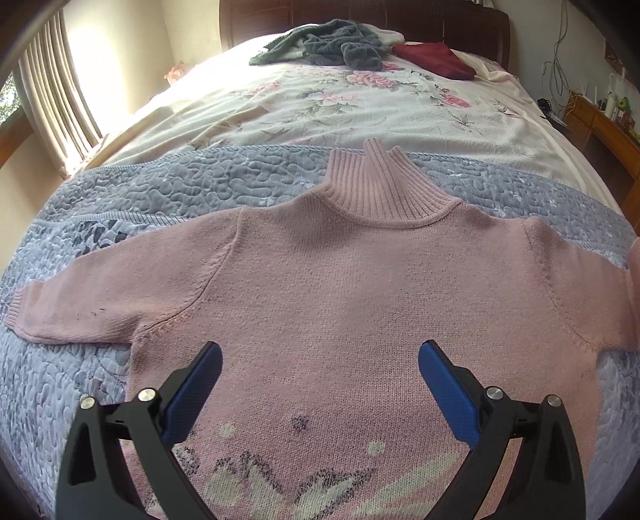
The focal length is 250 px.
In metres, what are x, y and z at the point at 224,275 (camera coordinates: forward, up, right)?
(0.227, -0.003, -0.094)

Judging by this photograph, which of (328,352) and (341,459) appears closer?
(341,459)

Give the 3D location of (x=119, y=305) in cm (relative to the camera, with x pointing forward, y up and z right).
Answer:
(19.3, -3.4, -21.1)

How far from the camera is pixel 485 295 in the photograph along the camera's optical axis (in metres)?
0.189

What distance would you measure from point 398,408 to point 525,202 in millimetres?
331

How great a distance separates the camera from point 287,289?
0.715 ft

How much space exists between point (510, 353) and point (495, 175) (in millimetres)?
278

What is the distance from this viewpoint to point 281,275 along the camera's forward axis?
227mm

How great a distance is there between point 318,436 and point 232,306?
130 mm

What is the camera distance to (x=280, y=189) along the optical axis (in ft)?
1.014

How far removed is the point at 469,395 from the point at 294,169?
0.340 metres

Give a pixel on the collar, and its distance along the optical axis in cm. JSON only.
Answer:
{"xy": [384, 188], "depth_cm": 27.2}

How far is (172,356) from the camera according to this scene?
0.174 m

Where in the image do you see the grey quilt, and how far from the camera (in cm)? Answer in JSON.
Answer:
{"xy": [168, 192], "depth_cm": 29.8}

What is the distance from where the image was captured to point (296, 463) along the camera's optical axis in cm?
13.0

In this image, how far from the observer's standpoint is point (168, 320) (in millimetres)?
190

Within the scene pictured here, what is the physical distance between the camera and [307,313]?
0.202 meters

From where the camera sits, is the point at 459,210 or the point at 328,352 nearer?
the point at 328,352

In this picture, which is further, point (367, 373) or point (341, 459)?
point (367, 373)

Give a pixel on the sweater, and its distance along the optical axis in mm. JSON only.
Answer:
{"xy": [360, 304], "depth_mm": 202}
